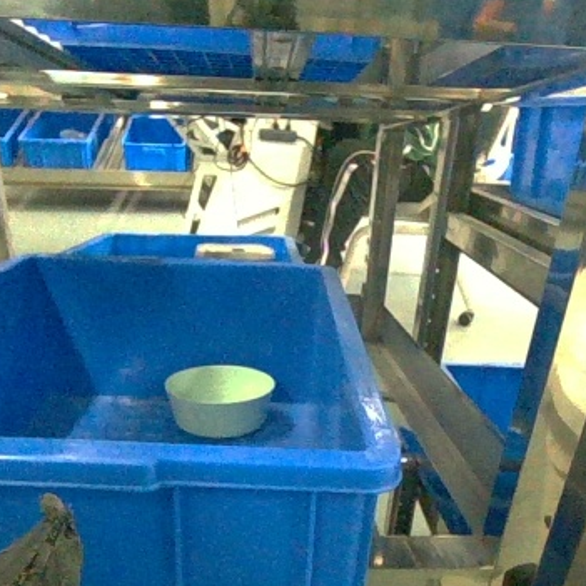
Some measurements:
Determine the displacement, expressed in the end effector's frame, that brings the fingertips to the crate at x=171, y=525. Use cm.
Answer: left by 7.3 cm, then down by 15.2 cm, then forward by 17.0 cm
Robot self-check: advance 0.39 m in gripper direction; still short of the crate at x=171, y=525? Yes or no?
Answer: no
